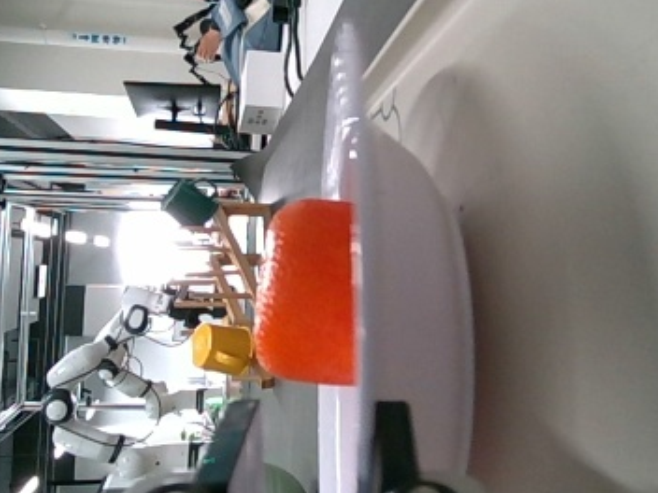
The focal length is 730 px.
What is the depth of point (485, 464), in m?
0.209
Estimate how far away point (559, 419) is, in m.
0.167
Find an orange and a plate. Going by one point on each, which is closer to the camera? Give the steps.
Orange: pixel (305, 282), depth ~ 23.6 cm
Plate: pixel (414, 325), depth ~ 18.4 cm
Comparison: 18.4 < 23.6
Closer to the camera: plate
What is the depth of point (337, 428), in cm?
39.8
